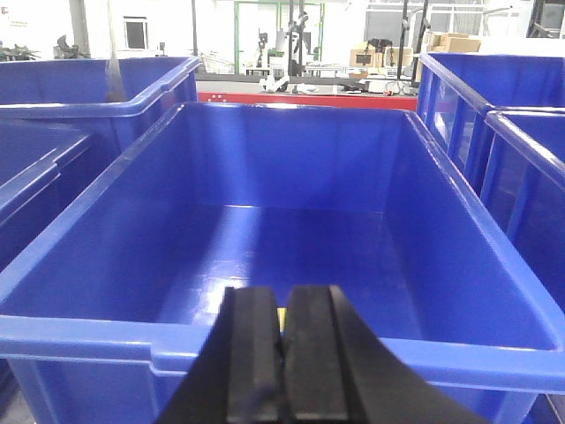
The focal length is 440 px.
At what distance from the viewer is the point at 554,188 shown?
1.562ft

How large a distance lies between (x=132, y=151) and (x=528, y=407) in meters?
0.422

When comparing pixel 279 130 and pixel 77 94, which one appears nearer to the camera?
pixel 279 130

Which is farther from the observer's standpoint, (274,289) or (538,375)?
(274,289)

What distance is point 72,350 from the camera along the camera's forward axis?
0.810ft

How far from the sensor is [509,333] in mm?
299

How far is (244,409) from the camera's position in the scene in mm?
72

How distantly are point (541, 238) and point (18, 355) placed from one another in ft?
1.672

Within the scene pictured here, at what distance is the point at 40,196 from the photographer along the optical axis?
443 mm

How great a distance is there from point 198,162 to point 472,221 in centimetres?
43.8

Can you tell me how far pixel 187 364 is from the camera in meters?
0.237

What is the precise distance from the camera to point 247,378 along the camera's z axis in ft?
0.260

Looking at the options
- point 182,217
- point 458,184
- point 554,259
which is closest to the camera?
point 458,184

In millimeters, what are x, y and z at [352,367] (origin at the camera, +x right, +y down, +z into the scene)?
(13, 30, 79)

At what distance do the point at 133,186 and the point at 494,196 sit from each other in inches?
18.56

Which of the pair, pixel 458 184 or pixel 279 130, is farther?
pixel 279 130

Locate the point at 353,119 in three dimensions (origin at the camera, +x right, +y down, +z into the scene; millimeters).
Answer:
(107, -117, 649)

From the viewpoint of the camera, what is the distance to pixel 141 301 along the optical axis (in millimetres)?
482

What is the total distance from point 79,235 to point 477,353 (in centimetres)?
30.4

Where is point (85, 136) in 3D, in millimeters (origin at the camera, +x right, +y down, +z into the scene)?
(-240, -76, 538)

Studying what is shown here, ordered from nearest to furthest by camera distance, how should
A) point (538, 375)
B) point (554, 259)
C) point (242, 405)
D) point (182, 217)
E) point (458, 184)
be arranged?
point (242, 405)
point (538, 375)
point (458, 184)
point (554, 259)
point (182, 217)

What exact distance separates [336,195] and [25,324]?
50.7 centimetres

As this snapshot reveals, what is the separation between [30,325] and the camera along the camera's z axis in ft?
0.838
